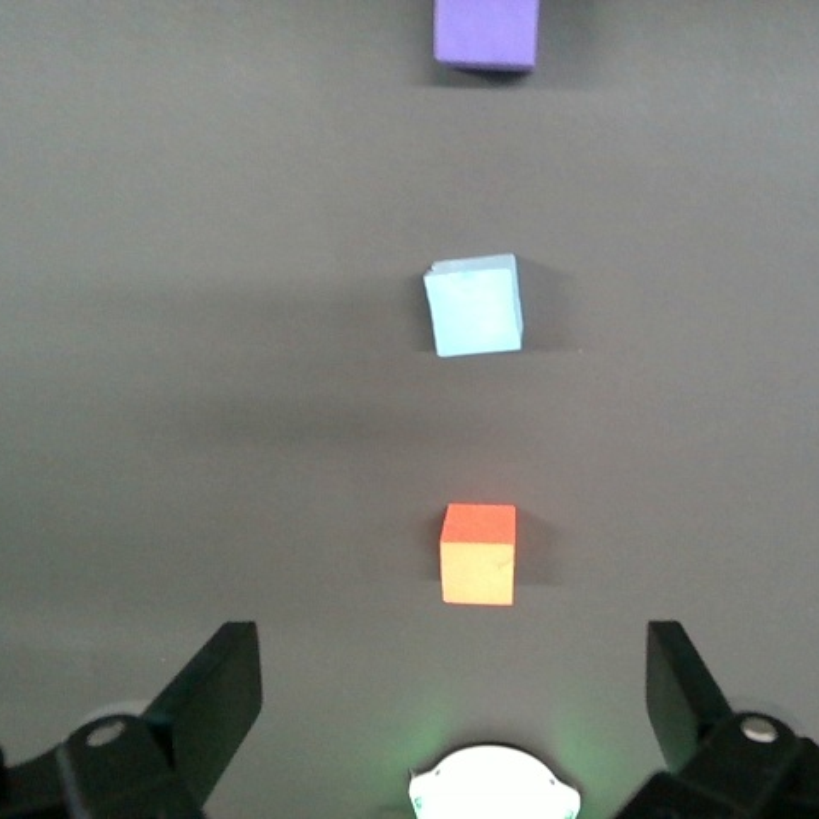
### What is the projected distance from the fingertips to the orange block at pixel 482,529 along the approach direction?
39.7 cm.

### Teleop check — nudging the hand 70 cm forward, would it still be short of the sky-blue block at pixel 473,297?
Nope.

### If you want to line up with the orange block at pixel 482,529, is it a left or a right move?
Confirmed: right.

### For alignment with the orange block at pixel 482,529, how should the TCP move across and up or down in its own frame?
It's 1.3 cm right and 8.8 cm down.

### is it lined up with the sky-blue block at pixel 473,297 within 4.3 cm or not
Nope.

